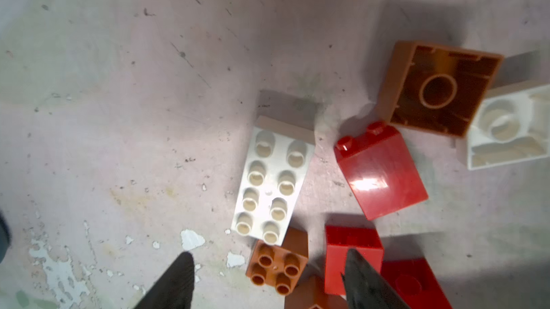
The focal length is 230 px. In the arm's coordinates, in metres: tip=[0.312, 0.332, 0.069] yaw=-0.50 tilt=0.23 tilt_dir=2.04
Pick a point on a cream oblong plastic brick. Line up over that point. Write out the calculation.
Cream oblong plastic brick: pixel (281, 145)
Going straight down, the gripper lands at: (275, 205)
Offset right in the picture ≈ 0.002 m
Offset up in the picture ≈ 0.033 m
Picture right, in the arm's axes = (cos(yaw), sin(yaw)) = (cos(-0.50), sin(-0.50)) = (0.878, -0.479)
Picture up, in the arm's axes = (-sin(yaw), cos(yaw)) = (0.479, 0.878)
Move = offset right * picture right + offset up * picture up = 0.002 * (0.878, -0.479) + 0.033 * (0.479, 0.878) = (0.018, 0.028) m
Target = tip + move = (0.312, 0.332) + (0.018, 0.028) = (0.330, 0.360) m
Distance to move = sqrt(0.018^2 + 0.028^2) = 0.033 m
Lined up before the move (within 0.02 m)? 0.033 >= 0.02, so no
